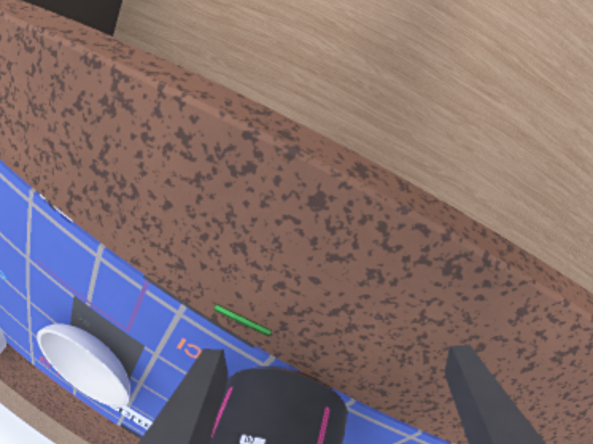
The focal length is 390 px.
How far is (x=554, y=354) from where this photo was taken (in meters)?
0.155

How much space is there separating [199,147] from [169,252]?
58mm

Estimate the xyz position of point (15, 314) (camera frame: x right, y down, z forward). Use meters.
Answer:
(-0.242, 0.078, 0.265)

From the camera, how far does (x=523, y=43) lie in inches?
24.14

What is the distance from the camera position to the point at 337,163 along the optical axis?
0.141 meters

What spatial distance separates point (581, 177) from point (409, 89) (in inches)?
17.78

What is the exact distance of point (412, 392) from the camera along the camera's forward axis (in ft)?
0.622

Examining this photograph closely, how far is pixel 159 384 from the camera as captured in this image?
246mm

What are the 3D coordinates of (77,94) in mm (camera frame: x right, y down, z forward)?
(-96, -54, 144)

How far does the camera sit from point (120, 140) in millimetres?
150

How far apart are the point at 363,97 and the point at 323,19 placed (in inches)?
7.12

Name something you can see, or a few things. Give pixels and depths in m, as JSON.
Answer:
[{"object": "bowl", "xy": [85, 365], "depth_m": 0.257}]

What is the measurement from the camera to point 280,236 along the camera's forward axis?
15.5 cm

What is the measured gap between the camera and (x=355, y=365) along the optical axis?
187 millimetres

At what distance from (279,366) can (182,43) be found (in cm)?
79.9
